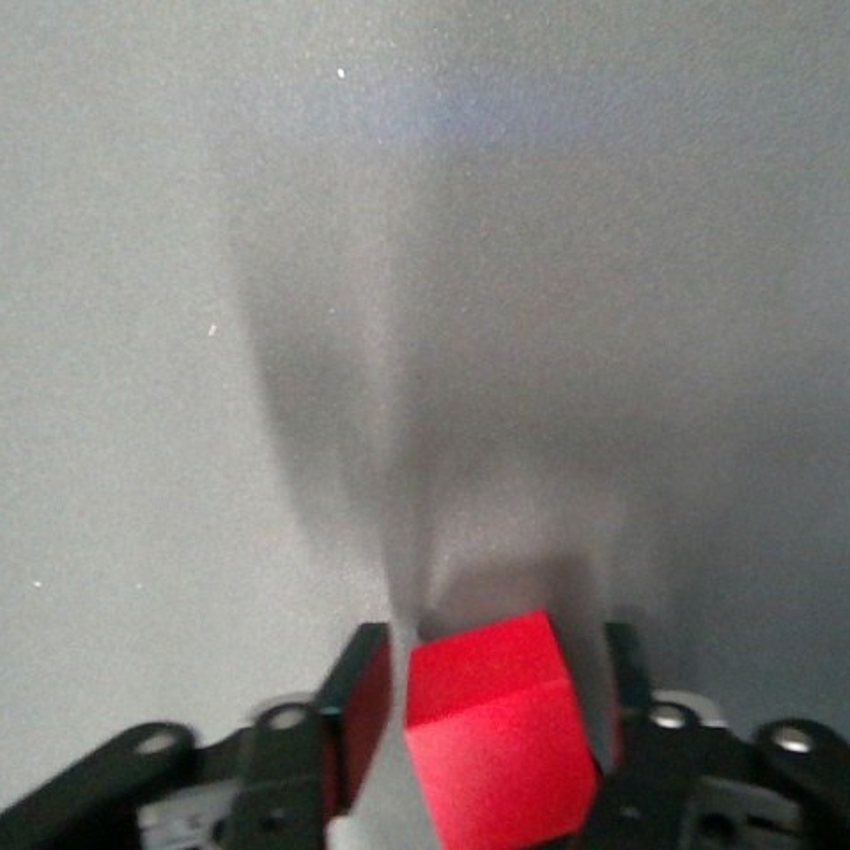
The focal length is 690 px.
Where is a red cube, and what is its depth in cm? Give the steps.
Position in the image: (494, 725)
Endpoints: (414, 763), (579, 714)
Apparent size = sqrt((579 - 414)**2 + (763 - 714)**2) = 172 px
Real size ~ 3.4 cm
Distance from the camera = focal length * real size / apparent size = 690 * 3.4 / 172 = 13.6 cm
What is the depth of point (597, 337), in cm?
15.1
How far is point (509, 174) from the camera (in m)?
0.141
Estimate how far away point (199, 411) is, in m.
0.153
